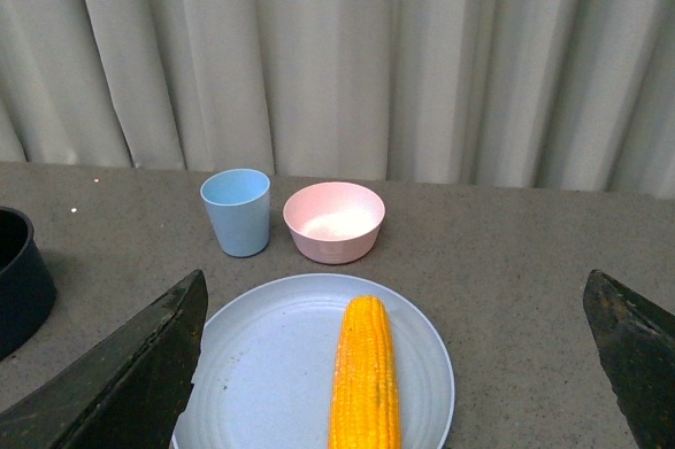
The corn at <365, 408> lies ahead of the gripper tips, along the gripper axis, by 0.120 m.
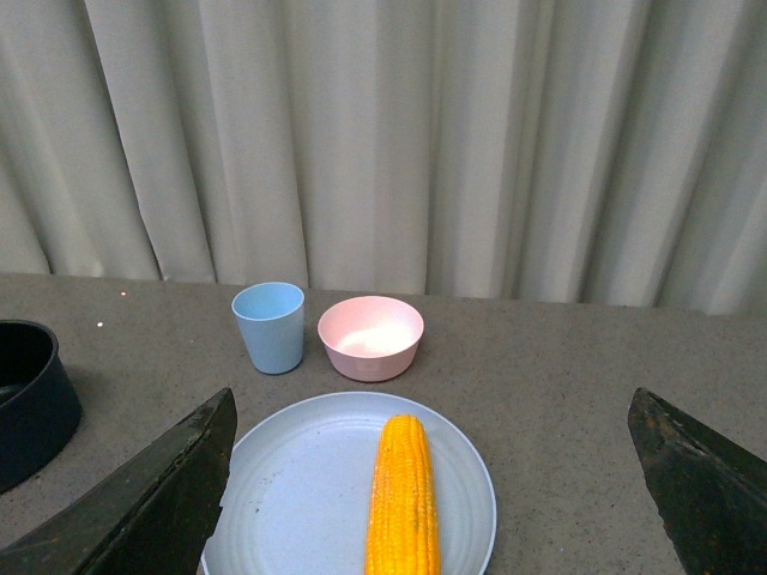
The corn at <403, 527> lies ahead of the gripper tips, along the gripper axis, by 0.123 m.
